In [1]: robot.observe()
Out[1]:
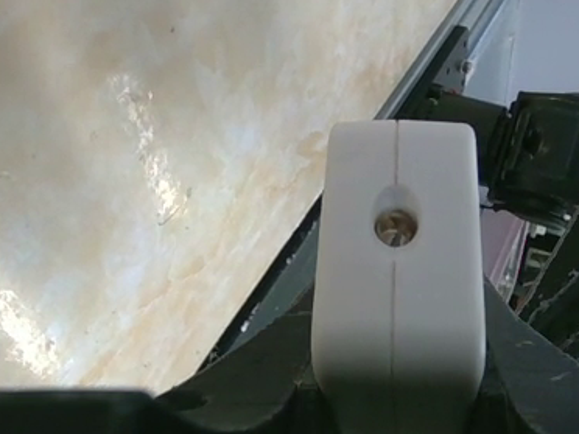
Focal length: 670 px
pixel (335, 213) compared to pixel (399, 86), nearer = pixel (335, 213)
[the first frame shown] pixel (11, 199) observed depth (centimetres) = 20.1
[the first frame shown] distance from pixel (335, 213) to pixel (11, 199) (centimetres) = 14.5
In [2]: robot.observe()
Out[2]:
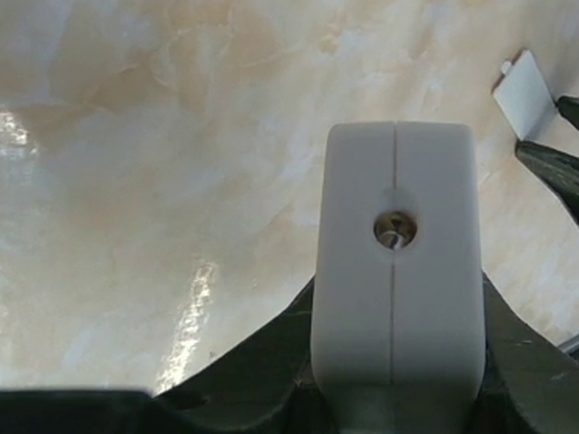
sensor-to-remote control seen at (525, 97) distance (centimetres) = 28.1
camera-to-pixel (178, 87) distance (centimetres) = 16.8
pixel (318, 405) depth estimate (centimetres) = 8.5
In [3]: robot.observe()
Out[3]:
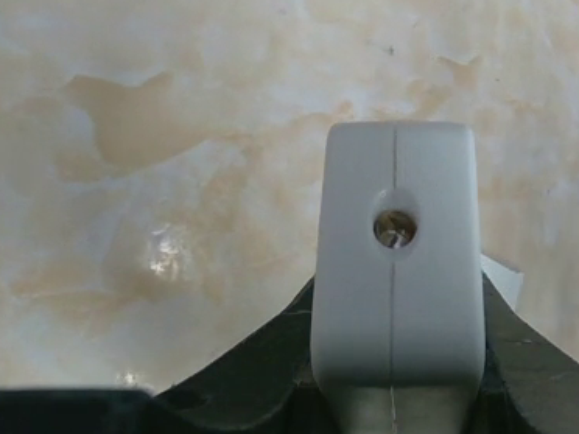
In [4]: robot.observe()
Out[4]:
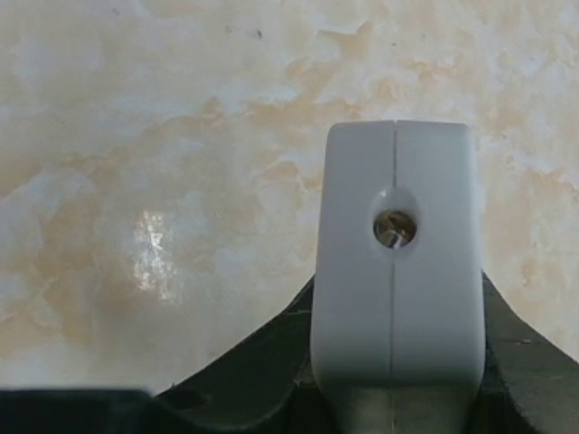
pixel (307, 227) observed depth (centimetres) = 25.9
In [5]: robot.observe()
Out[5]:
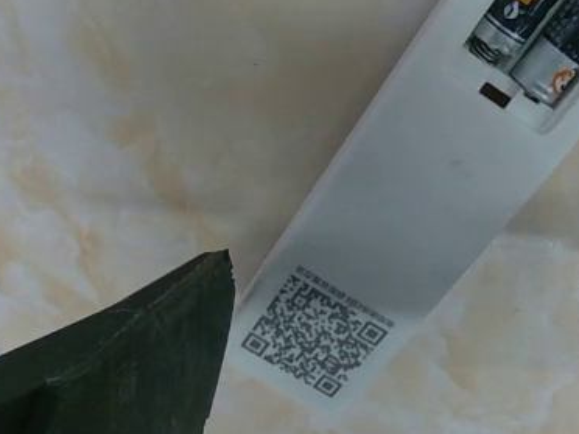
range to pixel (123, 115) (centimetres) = 16.4
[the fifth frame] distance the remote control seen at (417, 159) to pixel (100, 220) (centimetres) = 8.8
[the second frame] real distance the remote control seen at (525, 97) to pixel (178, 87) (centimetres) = 17.3
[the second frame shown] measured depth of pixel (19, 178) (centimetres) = 15.6
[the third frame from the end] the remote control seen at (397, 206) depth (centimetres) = 8.6
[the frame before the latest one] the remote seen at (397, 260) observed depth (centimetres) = 8.2
